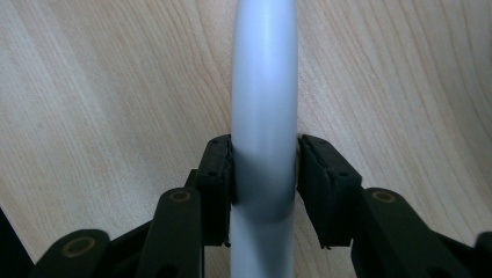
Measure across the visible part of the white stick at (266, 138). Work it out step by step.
Actual size ≈ 2.1 cm
Endpoints: (232, 138), (294, 139)
Size in pixels = √((294 - 232)² + (139 - 138)²) = 62 px
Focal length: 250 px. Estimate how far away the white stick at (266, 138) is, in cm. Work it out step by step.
Depth = focal length × actual size / size in pixels = 250 × 2.1 / 62 = 8.5 cm
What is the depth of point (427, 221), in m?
0.112
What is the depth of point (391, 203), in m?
0.064
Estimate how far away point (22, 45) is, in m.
0.107
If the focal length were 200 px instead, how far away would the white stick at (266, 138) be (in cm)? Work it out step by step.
Depth = focal length × actual size / size in pixels = 200 × 2.1 / 62 = 6.8 cm
